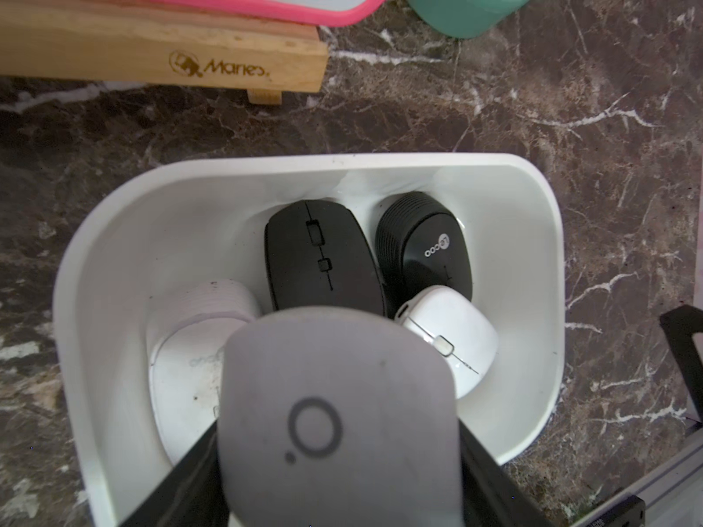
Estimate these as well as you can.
distance from the spot at (298, 237) to the black mouse at pixel (322, 255) is roughly 16 mm
From where the picture was taken, the wooden easel at pixel (131, 50) is about 96 mm away.
In this photo, of the spot at (592, 189) and the black mouse at pixel (322, 255), the more distant one is the spot at (592, 189).
The vector from the wooden easel at pixel (131, 50) to the spot at (564, 30) has a length of 339 mm.
Of the spot at (564, 30) and the spot at (462, 164), the lower depth value goes to the spot at (462, 164).
The spot at (662, 23) has a depth from the camera of 335 mm.
